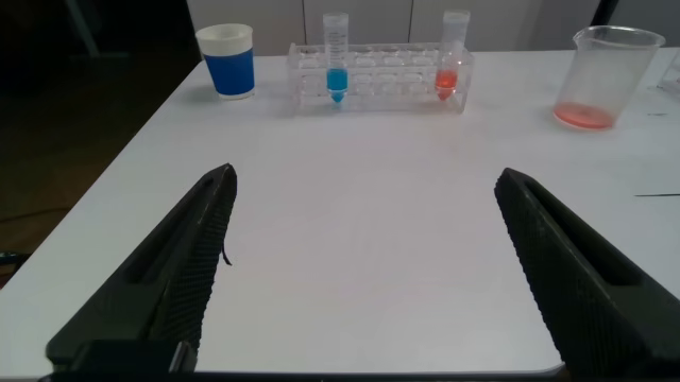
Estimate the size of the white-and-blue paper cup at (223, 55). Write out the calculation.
True span ≈ 10.6 cm
Endpoints: (223, 24), (225, 97)
Span in the image = √((225 − 223)² + (97 − 24)²) = 73 px
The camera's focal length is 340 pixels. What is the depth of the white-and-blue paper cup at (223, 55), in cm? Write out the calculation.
Distance = focal length × true span ÷ span in the image = 340 × 10.6 ÷ 73 = 49.4 cm
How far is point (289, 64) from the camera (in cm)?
44.3
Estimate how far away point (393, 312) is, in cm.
24.7
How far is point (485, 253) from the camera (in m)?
0.285
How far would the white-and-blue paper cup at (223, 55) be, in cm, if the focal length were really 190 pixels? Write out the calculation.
Distance = focal length × true span ÷ span in the image = 190 × 10.6 ÷ 73 = 27.6 cm
